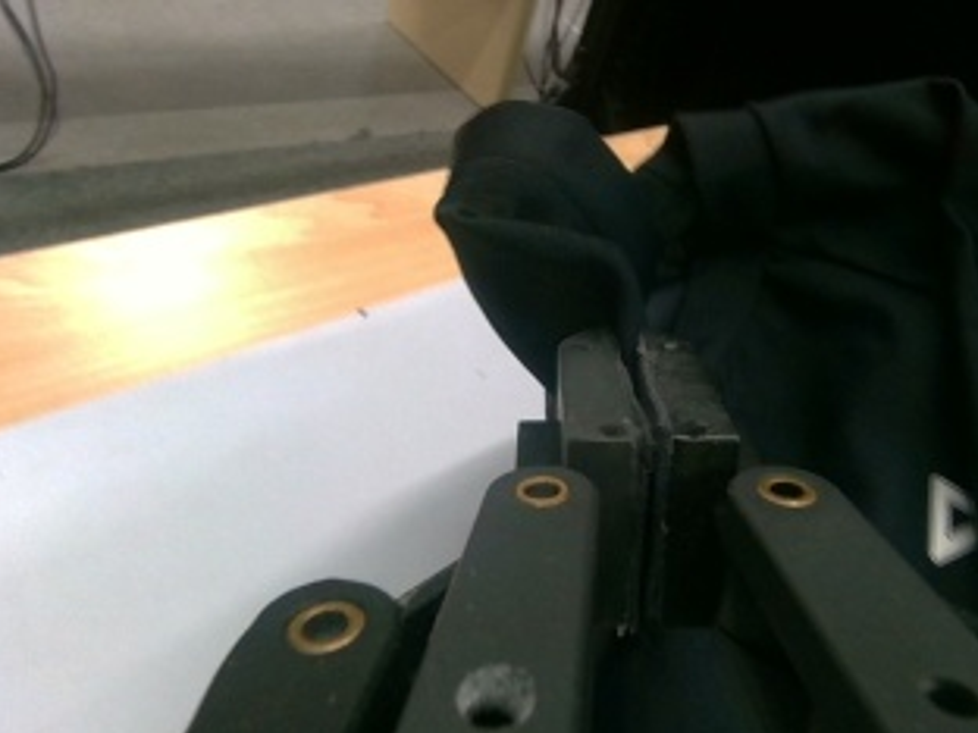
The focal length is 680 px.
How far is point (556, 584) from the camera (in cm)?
6.1
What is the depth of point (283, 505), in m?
0.22
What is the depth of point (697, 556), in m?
0.09
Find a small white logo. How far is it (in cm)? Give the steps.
Location: (951, 521)
Edge pixels: (954, 483), (954, 562)
Size in the image = 562 - 483 = 79 px
Real size: about 2.0 cm
Depth = focal length * real size / size in the image = 680 * 2.0 / 79 = 17.2 cm
